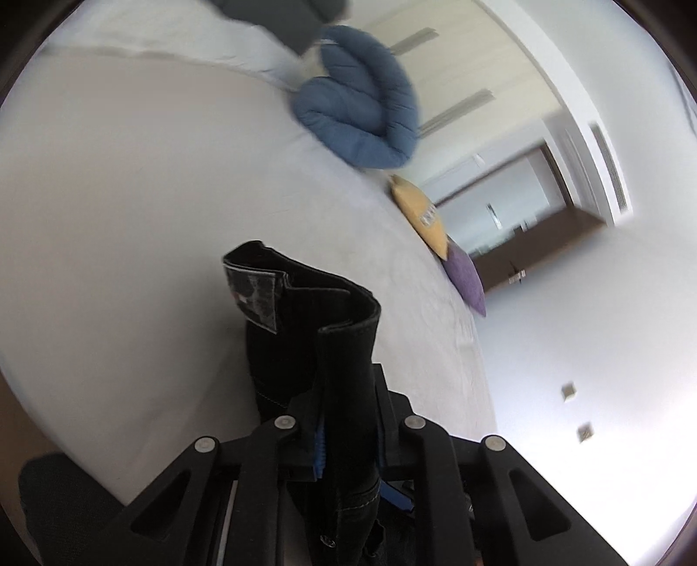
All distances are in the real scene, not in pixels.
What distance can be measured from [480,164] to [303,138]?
2.512 meters

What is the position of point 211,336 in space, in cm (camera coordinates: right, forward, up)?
(-10.3, 18.4, -2.8)

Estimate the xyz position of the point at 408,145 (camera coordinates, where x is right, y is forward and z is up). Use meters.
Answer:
(0.202, 0.752, 0.504)

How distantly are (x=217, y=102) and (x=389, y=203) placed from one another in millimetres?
772

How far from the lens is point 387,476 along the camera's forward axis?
0.062m

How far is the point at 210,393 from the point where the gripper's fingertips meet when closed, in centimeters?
10.4

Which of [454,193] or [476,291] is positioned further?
[454,193]

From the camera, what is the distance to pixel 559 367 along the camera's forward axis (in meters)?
1.274

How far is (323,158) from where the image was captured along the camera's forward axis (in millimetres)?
630

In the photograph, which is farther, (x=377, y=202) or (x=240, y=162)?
(x=377, y=202)

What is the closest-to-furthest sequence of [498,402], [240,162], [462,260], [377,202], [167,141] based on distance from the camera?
[167,141]
[240,162]
[377,202]
[462,260]
[498,402]

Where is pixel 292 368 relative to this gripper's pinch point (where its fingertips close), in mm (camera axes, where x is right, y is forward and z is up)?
(-28, 3, -1)

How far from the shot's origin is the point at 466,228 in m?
3.372

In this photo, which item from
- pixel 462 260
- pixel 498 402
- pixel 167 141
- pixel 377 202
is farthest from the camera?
pixel 498 402

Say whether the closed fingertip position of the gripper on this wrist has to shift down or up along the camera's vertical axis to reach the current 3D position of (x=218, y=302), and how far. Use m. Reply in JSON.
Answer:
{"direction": "up", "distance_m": 0.032}

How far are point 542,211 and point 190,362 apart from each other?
402.2 cm

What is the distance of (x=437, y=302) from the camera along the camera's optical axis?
2.602 ft

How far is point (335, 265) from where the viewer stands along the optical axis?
0.396 metres

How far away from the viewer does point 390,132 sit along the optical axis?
2.427 ft

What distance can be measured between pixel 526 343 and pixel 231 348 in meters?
2.024

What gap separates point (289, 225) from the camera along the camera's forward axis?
35.0cm

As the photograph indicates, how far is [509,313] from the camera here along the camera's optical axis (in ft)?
6.430

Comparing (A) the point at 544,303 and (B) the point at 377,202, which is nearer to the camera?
(B) the point at 377,202

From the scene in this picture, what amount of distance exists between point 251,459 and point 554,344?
79.63 inches

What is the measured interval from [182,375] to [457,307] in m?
1.054

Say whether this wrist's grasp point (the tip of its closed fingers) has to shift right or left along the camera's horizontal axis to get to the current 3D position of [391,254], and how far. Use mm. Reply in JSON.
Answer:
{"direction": "right", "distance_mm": 111}

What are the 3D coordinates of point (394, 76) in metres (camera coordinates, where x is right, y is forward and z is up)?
(0.156, 0.631, 0.727)
